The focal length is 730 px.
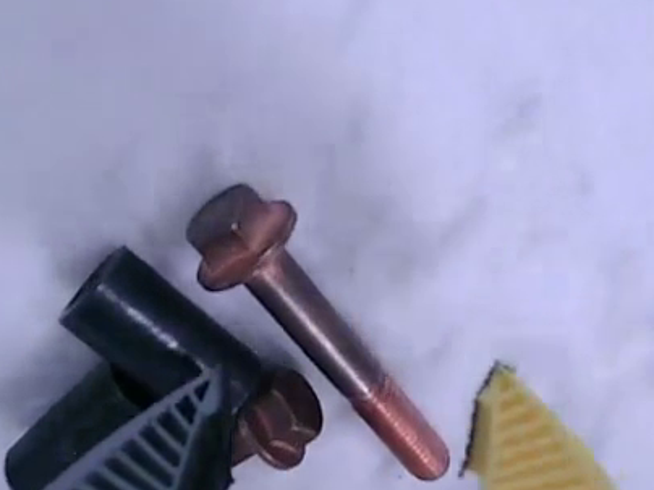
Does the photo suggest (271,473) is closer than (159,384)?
No

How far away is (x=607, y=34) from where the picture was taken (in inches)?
5.04

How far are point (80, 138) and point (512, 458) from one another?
89 millimetres

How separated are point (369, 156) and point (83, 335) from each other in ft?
0.197

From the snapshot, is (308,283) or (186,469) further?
(308,283)

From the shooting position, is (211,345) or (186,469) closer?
(186,469)

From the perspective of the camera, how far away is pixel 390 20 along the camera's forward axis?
0.409 ft

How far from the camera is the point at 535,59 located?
129 millimetres

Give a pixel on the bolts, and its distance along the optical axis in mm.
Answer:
(316,329), 137 mm

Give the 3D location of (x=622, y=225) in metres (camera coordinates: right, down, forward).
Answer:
(0.055, -0.004, 0.140)

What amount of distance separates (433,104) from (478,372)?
5.6cm

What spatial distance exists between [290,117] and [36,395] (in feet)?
0.254

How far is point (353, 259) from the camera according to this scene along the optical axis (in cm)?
13.9

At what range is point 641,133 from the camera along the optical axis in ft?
0.441

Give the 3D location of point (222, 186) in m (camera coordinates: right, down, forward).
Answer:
(-0.019, -0.011, 0.133)

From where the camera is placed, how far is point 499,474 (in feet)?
0.330

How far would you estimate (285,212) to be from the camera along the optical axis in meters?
0.129

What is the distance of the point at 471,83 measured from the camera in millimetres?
129
